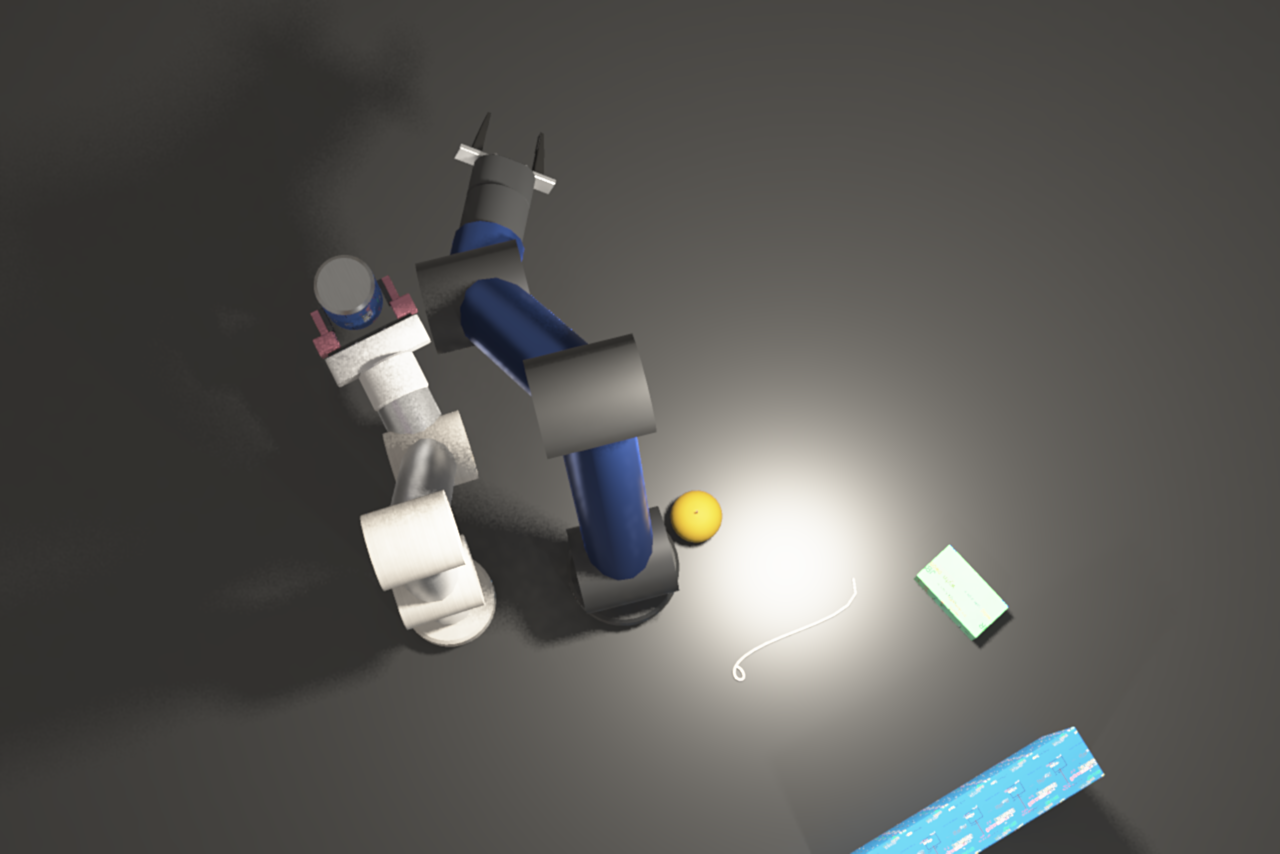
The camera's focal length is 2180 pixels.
Q: What distance is the box near (960, 592) from the camera at?
A: 2.47 meters
Q: What depth would a depth sensor at the camera report for the can near (348, 292)?
A: 2.36 meters
Q: Compute the depth of the spot at (789, 145) in camera coordinates.
A: 2.61 meters
Q: depth of the spot at (840, 270)
A: 2.58 meters
Q: If you stretched a string from the can near (348, 292) straight to the spot at (190, 503), how long would it be?
A: 0.36 meters
Q: How far does the spot at (1274, 652) lie from the point of view of this shot?
A: 2.49 meters
Q: Work out how far the spot at (794, 632) is from the camera's viewpoint.
A: 2.50 meters
Q: Not the pixel distance, the real one: how far is the box near (960, 592) from the spot at (840, 270)?
A: 0.41 meters
